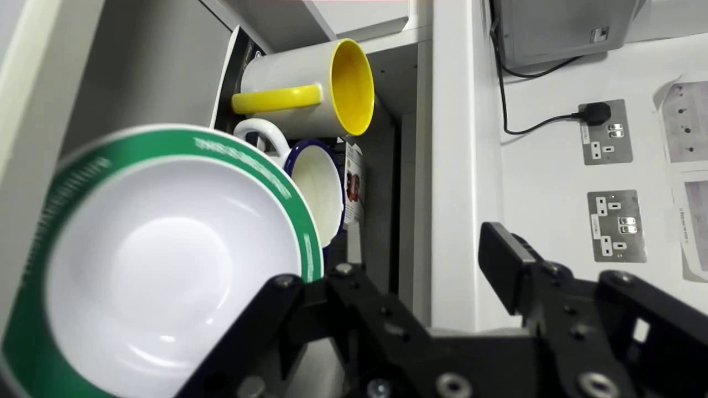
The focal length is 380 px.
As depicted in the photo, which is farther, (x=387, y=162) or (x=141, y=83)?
(x=387, y=162)

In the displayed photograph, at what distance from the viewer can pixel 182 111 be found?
0.284 meters

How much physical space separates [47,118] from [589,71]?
1.021 metres

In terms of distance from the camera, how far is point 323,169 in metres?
0.320

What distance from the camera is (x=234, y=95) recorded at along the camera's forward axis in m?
0.305

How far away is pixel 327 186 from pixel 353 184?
15.1 centimetres

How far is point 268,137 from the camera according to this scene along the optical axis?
10.95 inches

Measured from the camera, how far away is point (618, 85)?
82.5cm

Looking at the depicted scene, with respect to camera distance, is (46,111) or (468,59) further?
(468,59)

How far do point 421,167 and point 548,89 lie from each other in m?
0.700

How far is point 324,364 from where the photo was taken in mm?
425

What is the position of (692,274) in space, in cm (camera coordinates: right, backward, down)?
(62.4, -68.8, 13.8)

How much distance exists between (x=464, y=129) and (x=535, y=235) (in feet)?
1.912

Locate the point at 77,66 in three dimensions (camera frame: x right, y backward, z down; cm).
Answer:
(-7.0, -9.8, -3.4)

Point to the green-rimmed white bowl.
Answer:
(171, 260)

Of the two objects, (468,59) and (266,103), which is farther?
(468,59)

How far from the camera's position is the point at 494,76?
69.4cm

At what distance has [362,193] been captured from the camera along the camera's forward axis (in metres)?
0.509
